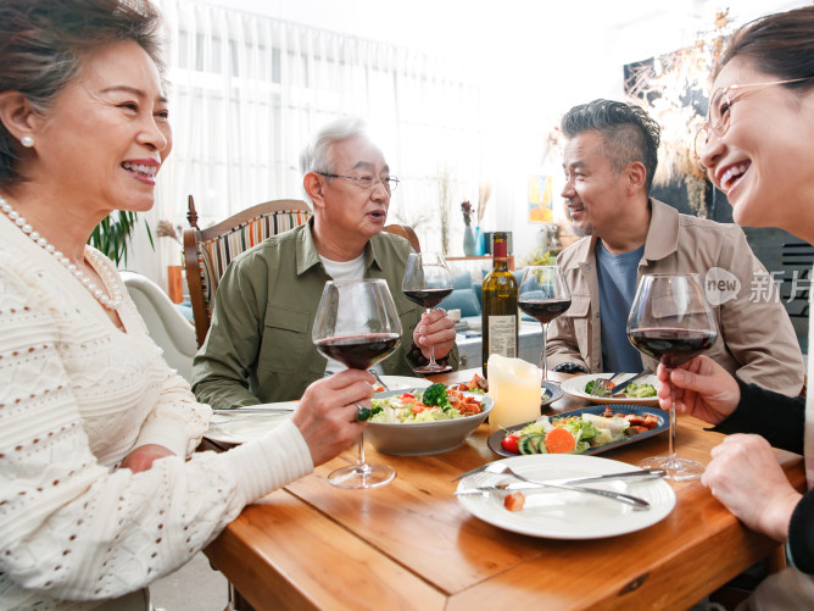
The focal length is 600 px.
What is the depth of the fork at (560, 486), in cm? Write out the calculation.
Edge pixels: (478, 488), (649, 505)
Actual size ≈ 21.5 cm
Apparent size = √((649 - 478)² + (505 - 488)²) = 172 px
Distance = focal length · actual size / apparent size = 600 · 21.5 / 172 = 75.0 cm
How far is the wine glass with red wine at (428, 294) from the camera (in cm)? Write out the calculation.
Edge pixels: (428, 254), (425, 374)
Actual size ≈ 31.7 cm
Apparent size = √((428 - 425)² + (374 - 254)²) = 120 px
Distance = focal length · actual size / apparent size = 600 · 31.7 / 120 = 158.5 cm
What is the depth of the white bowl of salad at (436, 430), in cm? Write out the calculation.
Edge pixels: (364, 436), (491, 409)
Actual size ≈ 22.4 cm
Apparent size = √((491 - 364)² + (436 - 409)²) = 130 px
Distance = focal length · actual size / apparent size = 600 · 22.4 / 130 = 103.4 cm
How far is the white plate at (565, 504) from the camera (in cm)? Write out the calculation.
Edge pixels: (456, 499), (677, 499)
Actual size ≈ 28.2 cm
Apparent size = 677 - 456 = 221 px
Distance = focal length · actual size / apparent size = 600 · 28.2 / 221 = 76.6 cm
